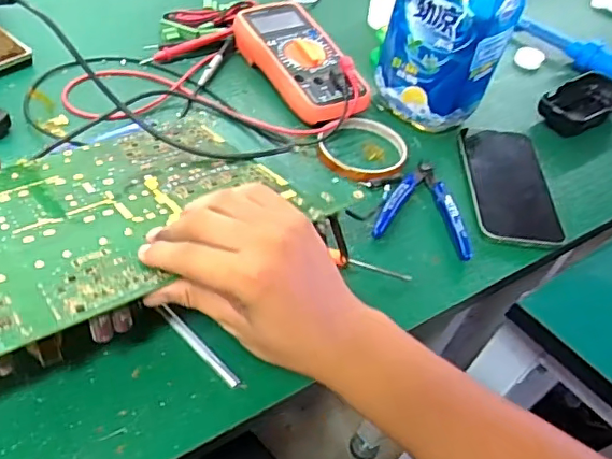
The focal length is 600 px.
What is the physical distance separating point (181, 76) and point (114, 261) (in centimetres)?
33.3

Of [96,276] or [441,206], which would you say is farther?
[441,206]

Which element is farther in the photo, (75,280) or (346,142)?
(346,142)

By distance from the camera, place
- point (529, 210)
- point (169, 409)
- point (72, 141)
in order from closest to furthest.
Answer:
point (169, 409) → point (72, 141) → point (529, 210)

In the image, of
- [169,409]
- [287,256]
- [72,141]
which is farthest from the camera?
[72,141]

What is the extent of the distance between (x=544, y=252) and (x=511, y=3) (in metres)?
0.215

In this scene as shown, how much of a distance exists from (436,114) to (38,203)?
0.379 metres

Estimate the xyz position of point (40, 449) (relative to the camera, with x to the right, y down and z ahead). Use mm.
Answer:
(-157, 130, 330)

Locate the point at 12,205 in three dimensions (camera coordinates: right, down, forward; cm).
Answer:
(-20.7, -1.7, 39.9)

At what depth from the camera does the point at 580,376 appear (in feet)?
1.571

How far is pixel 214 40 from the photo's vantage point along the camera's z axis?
2.197 ft

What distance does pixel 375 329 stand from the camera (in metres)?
0.364

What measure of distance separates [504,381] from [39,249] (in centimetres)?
42.9

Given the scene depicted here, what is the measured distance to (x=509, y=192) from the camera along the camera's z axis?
57.1 centimetres

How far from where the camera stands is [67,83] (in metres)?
0.580

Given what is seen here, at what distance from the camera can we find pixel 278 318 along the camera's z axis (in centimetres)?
32.6

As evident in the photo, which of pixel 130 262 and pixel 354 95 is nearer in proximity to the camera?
pixel 130 262

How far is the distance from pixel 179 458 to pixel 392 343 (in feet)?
0.478

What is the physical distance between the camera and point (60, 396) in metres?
0.354

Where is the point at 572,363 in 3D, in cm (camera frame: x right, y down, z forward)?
(19.8, 10.2, 47.9)

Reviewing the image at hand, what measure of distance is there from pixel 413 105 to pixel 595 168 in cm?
19.3

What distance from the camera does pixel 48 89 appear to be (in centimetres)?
57.1

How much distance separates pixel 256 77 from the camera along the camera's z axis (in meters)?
0.649
